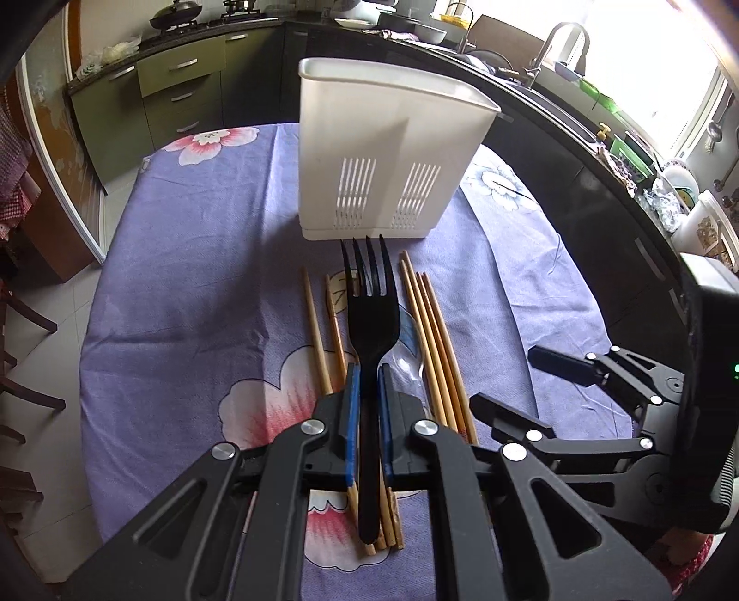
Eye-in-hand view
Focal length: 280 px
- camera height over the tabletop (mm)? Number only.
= 204
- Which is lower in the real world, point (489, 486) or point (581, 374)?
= point (581, 374)
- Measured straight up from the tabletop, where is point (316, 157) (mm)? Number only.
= 95
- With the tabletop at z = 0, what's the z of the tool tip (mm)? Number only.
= 76
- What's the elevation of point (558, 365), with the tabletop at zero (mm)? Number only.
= 73
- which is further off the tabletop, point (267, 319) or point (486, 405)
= point (486, 405)
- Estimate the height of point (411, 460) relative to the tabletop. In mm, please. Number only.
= 126
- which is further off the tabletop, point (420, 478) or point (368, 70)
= point (368, 70)
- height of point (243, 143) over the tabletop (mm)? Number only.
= 0
